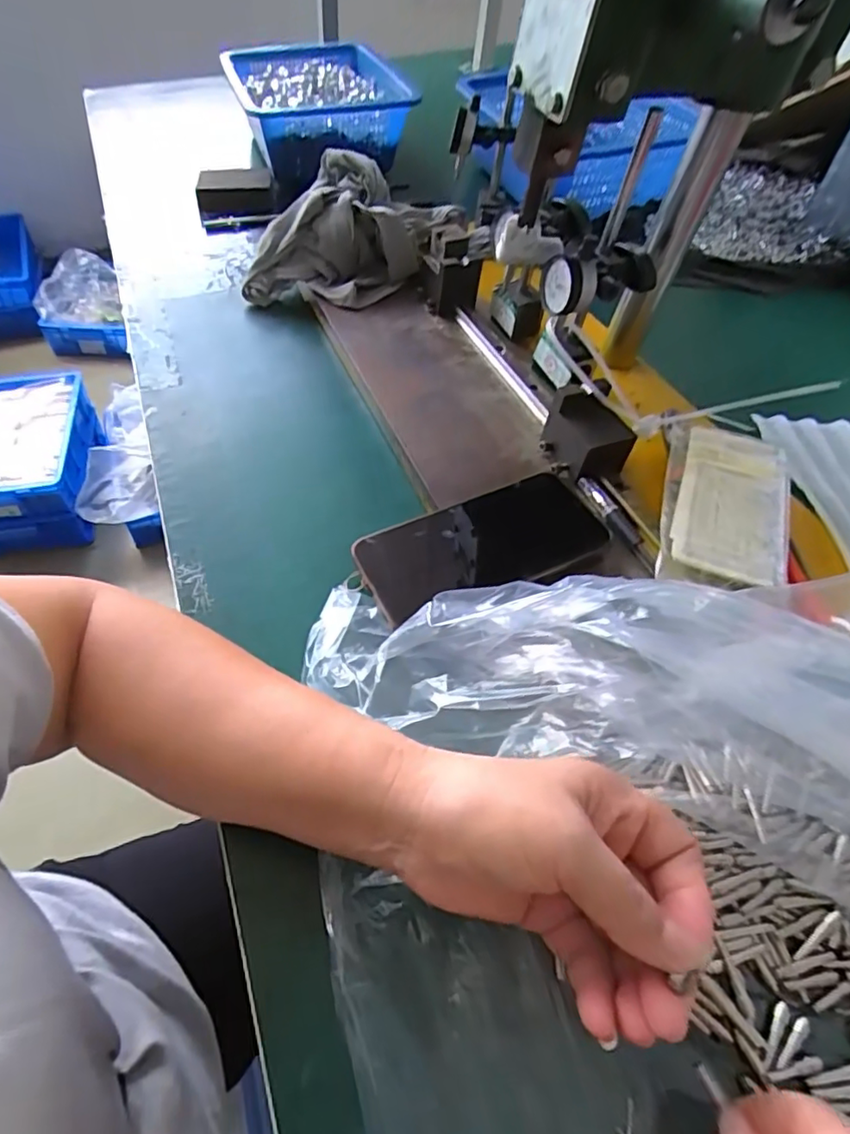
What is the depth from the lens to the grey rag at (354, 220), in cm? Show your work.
Opposite edges: (371, 158), (255, 307)
Physical span parallel to the image plane ≈ 19.4 cm
Span in pixels = sqrt((371 - 255)^2 + (307 - 158)^2) = 189 px
Focal length ≈ 590 px
Distance from the camera = focal length * physical span / span in pixels = 590 * 19.4 / 189 = 60.6 cm
